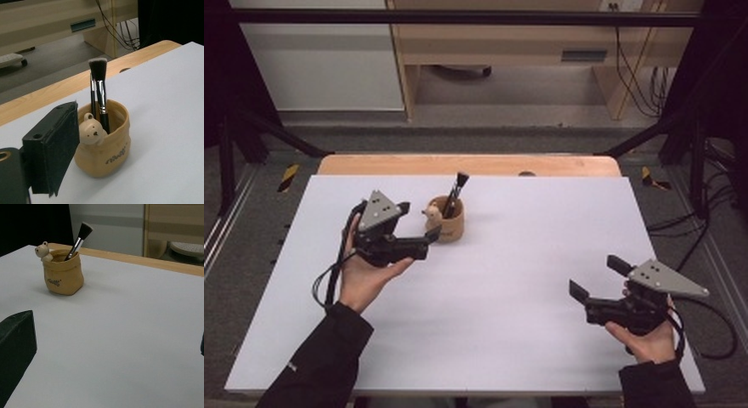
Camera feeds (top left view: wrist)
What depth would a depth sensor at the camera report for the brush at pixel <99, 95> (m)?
0.256 meters
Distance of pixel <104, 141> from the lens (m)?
0.216 meters
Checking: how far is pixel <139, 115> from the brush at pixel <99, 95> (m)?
0.117 meters
